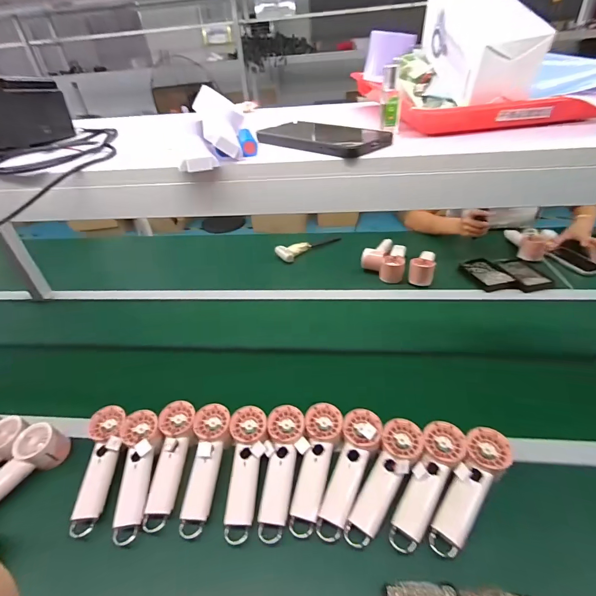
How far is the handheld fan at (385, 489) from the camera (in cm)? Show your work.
Endpoints: (409, 420), (359, 549)
True span ≈ 20.9 cm
Apparent span = √((409 - 359)² + (549 - 420)²) = 138 px
Focal length ≈ 340 px
Depth = focal length × true span / apparent span = 340 × 20.9 / 138 = 51.5 cm
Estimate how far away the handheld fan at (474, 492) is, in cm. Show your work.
Endpoints: (496, 430), (446, 559)
True span ≈ 20.2 cm
Apparent span = √((496 - 446)² + (559 - 430)²) = 138 px
Depth = focal length × true span / apparent span = 340 × 20.2 / 138 = 49.8 cm
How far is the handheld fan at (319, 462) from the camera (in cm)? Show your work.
Endpoints: (327, 403), (304, 539)
True span ≈ 21.9 cm
Apparent span = √((327 - 304)² + (539 - 403)²) = 138 px
Depth = focal length × true span / apparent span = 340 × 21.9 / 138 = 54.0 cm
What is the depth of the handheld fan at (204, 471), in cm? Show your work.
Endpoints: (215, 403), (194, 539)
True span ≈ 22.5 cm
Apparent span = √((215 - 194)² + (539 - 403)²) = 138 px
Depth = focal length × true span / apparent span = 340 × 22.5 / 138 = 55.4 cm
